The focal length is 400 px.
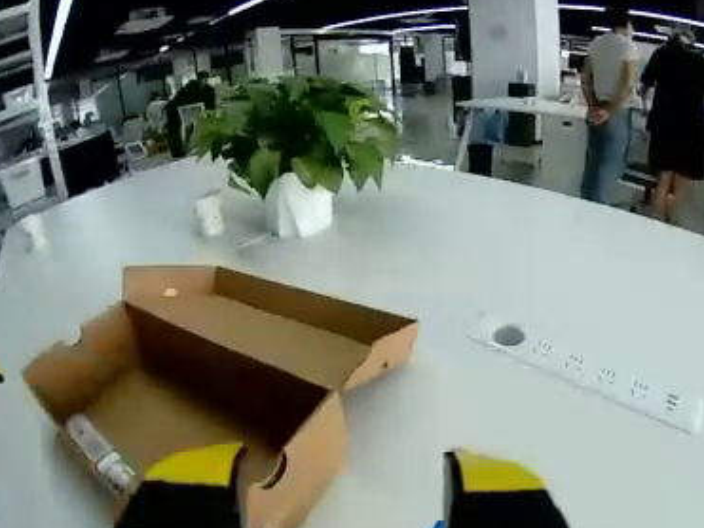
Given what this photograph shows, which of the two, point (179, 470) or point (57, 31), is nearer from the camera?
point (179, 470)

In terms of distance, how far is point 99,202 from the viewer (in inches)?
47.05

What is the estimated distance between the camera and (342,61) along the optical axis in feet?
18.707

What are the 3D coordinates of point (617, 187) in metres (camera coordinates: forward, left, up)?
(2.327, -1.864, 0.538)

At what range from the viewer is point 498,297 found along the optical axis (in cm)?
51.5

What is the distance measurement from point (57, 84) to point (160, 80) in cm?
178.4

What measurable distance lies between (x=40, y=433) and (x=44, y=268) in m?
0.569

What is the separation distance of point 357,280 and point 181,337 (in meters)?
0.291

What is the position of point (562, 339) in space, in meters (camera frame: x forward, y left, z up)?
(0.423, -0.250, -0.089)

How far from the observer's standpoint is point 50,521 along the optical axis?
0.743ft

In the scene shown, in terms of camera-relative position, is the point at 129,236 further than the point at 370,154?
Yes

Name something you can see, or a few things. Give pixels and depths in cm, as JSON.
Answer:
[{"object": "box", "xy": [217, 384], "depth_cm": 35.5}]

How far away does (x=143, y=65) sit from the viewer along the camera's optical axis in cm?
515.6

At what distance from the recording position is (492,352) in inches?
16.49

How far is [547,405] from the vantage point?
0.339m

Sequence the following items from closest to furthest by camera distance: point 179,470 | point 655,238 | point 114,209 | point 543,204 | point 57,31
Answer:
point 179,470, point 655,238, point 543,204, point 114,209, point 57,31

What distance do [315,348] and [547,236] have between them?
511mm

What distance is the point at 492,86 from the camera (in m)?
5.032
